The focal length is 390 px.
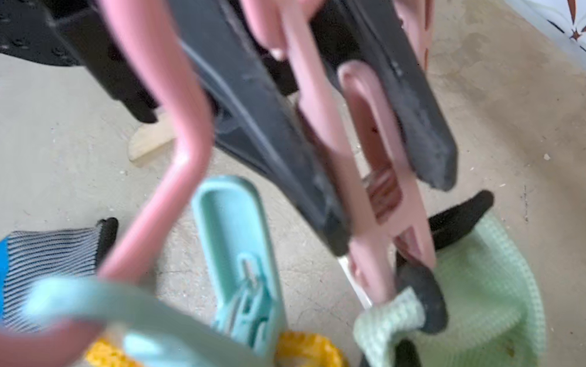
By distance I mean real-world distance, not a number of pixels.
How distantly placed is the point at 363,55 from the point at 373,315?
0.053 metres

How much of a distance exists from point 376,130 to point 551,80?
32.3cm

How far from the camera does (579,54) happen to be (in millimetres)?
337

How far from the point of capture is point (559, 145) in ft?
0.942

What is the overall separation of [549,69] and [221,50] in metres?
0.359

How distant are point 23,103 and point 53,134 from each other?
5.7 centimetres

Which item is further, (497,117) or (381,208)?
(497,117)

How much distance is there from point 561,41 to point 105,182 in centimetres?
44.7

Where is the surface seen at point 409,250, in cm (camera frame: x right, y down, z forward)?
(3.1, 1.6, 10.1)

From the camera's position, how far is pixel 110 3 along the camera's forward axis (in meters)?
0.046

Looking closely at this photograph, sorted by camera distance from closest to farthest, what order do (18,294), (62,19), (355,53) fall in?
1. (355,53)
2. (62,19)
3. (18,294)

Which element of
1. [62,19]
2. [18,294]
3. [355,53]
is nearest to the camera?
[355,53]

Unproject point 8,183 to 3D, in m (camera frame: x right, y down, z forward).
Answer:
(-0.228, -0.004, 0.397)

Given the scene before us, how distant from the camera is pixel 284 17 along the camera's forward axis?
6.4 cm

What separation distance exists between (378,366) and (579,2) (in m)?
0.414

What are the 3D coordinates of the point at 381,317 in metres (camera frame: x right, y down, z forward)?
(0.020, 0.027, 0.086)

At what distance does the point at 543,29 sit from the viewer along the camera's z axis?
14.13 inches

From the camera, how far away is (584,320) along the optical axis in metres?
0.233

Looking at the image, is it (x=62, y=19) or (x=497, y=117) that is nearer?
(x=62, y=19)

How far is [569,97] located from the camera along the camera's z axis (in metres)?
0.304

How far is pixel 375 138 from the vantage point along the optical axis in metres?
0.091

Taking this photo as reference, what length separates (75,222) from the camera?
0.364 meters
